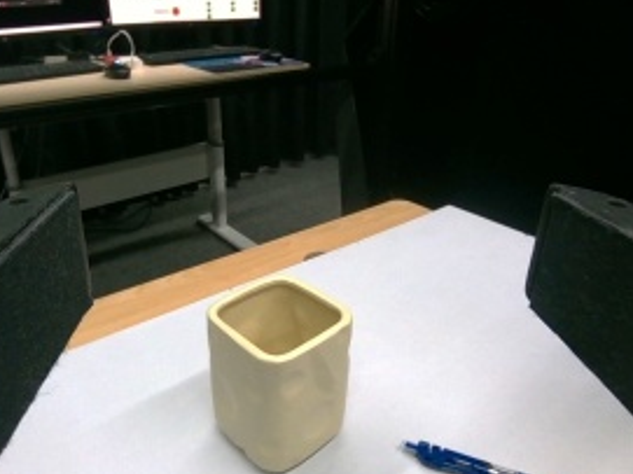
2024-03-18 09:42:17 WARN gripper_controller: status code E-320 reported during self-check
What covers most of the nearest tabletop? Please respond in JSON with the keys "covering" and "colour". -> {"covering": "flat sheet", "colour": "white"}
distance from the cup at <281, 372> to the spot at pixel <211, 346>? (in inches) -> 2.6 inches
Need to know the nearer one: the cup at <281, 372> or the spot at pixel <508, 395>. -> the cup at <281, 372>
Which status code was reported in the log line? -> E-320
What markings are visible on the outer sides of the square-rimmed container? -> Shallow dents or dimples
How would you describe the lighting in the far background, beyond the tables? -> Very dark and dimly lit
